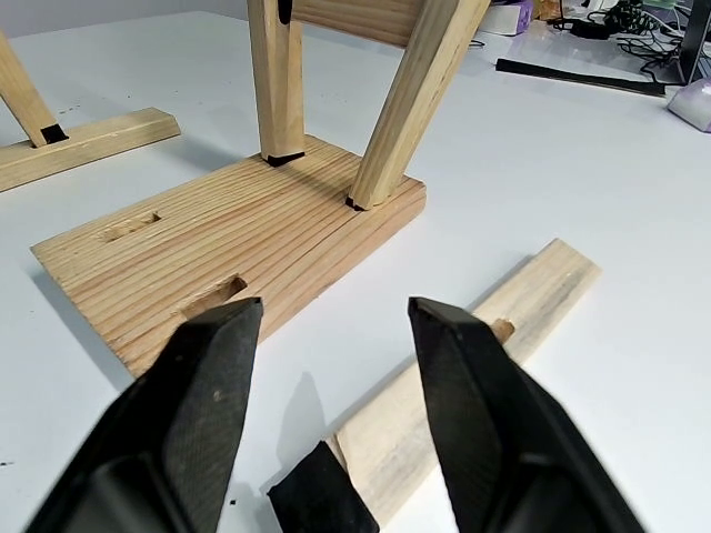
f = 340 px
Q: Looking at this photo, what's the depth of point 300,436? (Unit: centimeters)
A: 15.3 centimeters
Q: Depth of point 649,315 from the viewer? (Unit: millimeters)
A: 216 millimeters
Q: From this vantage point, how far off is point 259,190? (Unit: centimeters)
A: 25.0 centimeters
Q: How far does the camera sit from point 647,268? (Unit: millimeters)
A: 248 millimeters
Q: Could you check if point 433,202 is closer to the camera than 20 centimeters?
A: no
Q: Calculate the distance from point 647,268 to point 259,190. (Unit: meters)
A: 0.292 meters
